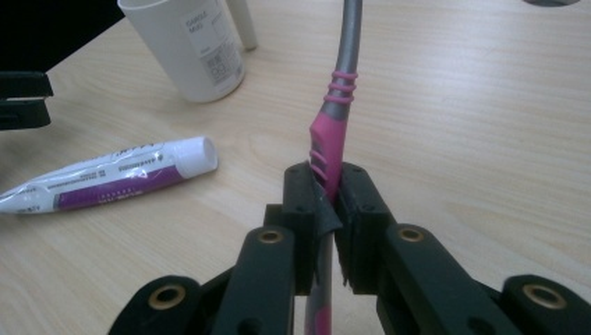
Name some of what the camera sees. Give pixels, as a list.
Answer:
- pink-and-grey toothbrush (333, 131)

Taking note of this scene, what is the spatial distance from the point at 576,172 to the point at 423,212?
0.278 feet

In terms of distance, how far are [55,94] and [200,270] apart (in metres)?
0.331

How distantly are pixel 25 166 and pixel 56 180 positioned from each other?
0.351 feet

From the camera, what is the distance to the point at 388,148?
8.24 inches

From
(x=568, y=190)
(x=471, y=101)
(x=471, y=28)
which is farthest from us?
(x=471, y=28)

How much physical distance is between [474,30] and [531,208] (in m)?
0.181

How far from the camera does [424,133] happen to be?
0.210m

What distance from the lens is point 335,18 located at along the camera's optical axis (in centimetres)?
33.1

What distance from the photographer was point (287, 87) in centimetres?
27.6

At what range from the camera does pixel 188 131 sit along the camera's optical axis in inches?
10.55

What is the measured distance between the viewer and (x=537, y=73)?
0.215 m

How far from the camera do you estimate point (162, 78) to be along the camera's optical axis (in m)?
0.332

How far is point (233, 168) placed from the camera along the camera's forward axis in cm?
23.1

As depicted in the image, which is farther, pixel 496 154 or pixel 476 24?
pixel 476 24

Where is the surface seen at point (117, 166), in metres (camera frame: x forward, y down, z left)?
(0.221, -0.001, 0.130)

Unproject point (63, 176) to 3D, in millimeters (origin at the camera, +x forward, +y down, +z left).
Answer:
(223, 6, 172)

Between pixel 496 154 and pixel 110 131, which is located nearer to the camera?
pixel 496 154
